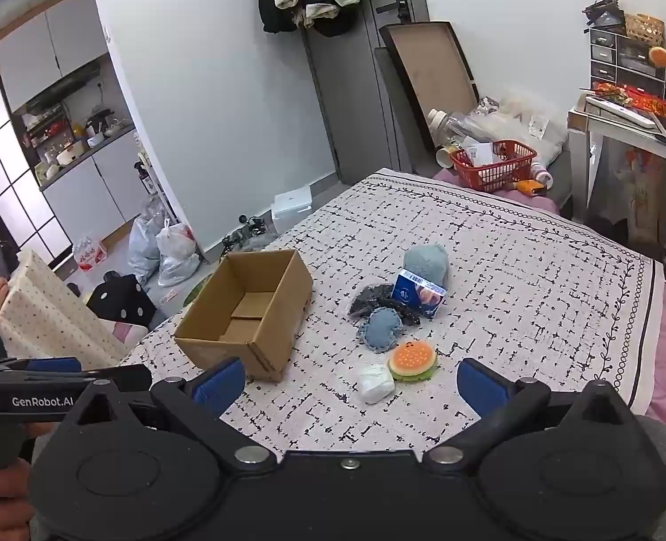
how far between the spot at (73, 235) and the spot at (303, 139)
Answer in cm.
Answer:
about 196 centimetres
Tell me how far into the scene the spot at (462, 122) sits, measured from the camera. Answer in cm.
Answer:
about 83 centimetres
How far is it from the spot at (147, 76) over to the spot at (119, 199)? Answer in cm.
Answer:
about 144 centimetres
